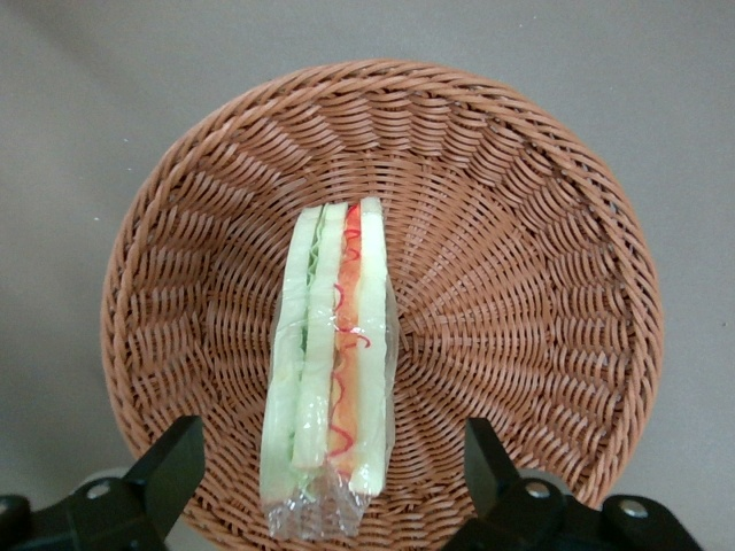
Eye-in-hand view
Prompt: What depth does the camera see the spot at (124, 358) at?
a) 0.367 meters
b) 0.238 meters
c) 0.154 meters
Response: b)

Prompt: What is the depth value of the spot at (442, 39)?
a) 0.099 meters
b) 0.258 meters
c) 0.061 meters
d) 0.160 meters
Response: b)

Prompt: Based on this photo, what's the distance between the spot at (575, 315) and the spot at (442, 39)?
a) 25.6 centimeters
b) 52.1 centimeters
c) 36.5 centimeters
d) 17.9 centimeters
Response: d)

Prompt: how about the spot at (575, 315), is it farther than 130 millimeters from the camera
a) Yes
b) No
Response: a)

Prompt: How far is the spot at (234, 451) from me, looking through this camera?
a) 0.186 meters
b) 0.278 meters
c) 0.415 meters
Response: b)

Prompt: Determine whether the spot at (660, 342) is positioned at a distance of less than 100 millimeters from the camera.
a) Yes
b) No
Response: b)

